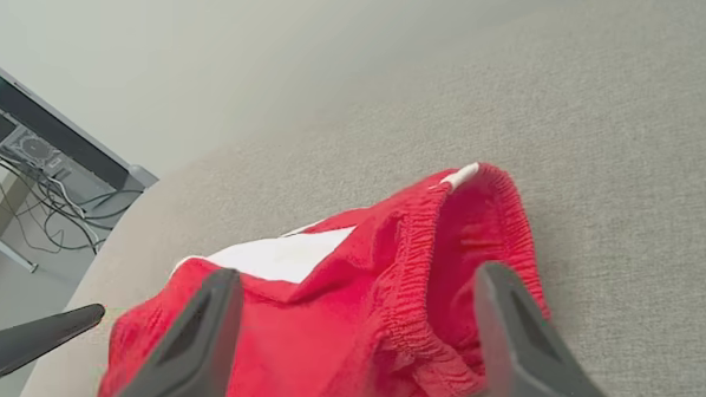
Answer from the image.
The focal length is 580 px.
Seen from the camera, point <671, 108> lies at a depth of 292 millimeters.
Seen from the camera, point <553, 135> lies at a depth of 337 millimeters.
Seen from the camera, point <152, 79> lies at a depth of 1040 millimeters.
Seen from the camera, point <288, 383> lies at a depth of 304 millimeters.
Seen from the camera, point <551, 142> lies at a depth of 333 millimeters.
